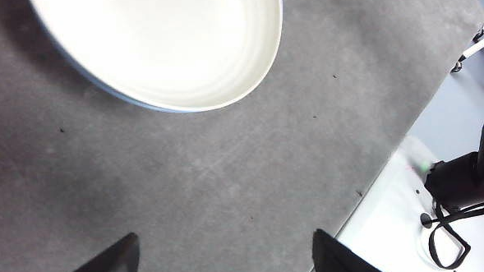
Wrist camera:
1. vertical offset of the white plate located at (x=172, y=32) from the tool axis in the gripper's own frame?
Up by 5.4 cm
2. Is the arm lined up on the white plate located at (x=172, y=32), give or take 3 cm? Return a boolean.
False
